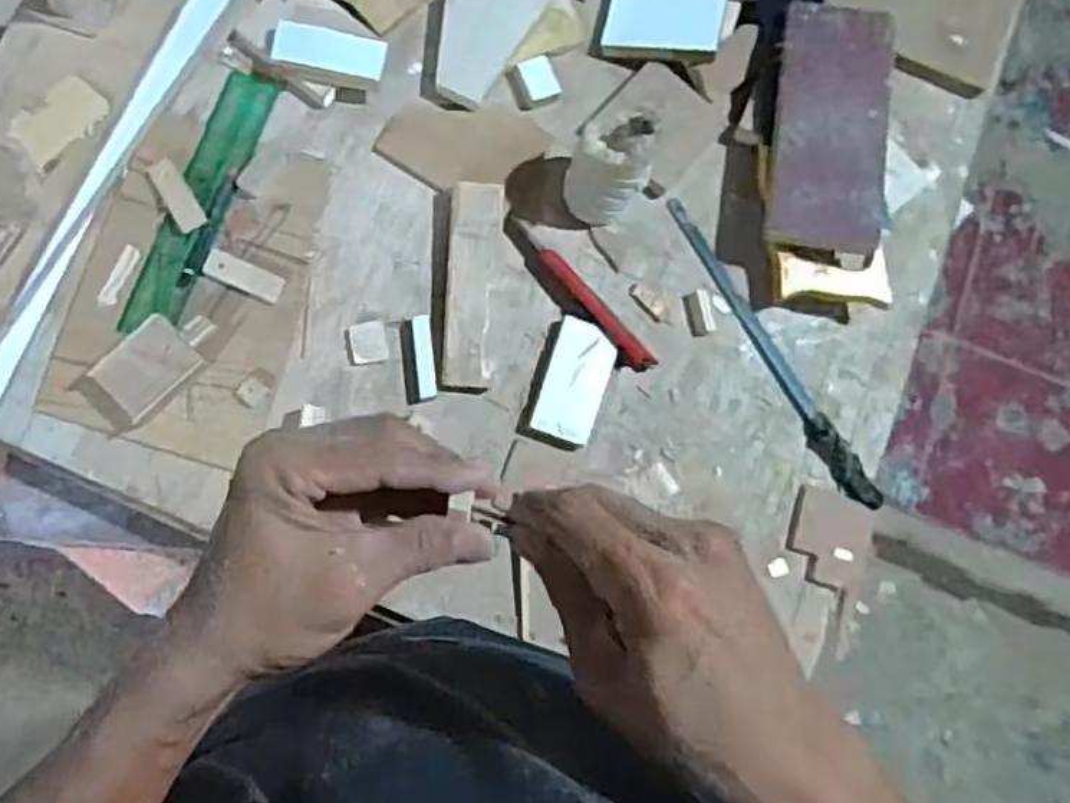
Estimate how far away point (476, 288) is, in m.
0.694
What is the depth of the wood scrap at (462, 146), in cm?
73.6
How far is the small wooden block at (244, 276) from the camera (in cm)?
69.6
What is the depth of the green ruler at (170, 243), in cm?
70.9
